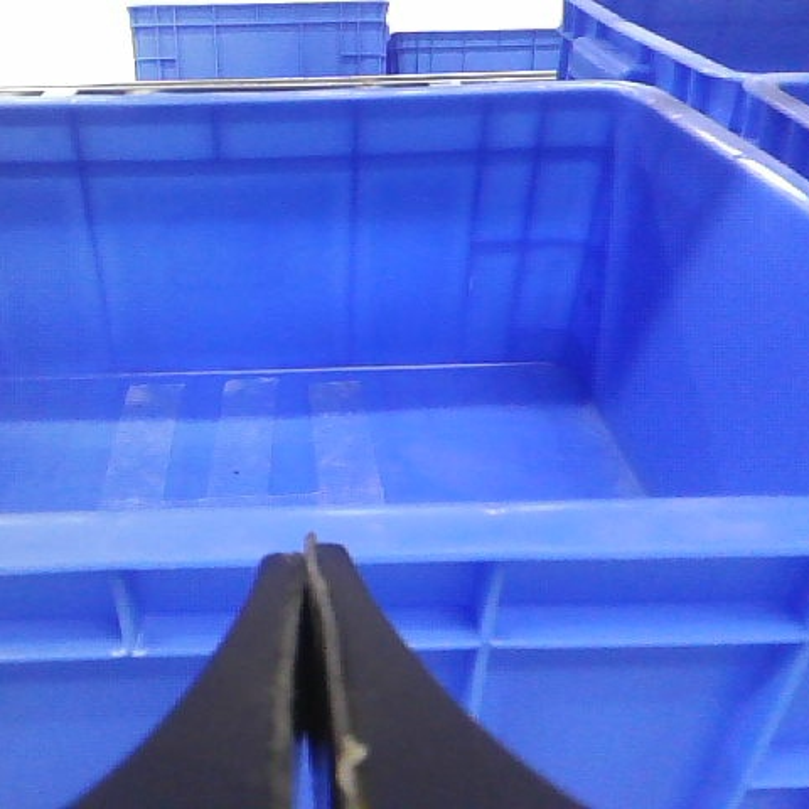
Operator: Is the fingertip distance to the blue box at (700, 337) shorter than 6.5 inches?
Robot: no
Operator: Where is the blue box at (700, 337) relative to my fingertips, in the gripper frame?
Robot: right by 6.1 inches; down by 0.9 inches; forward by 8.1 inches
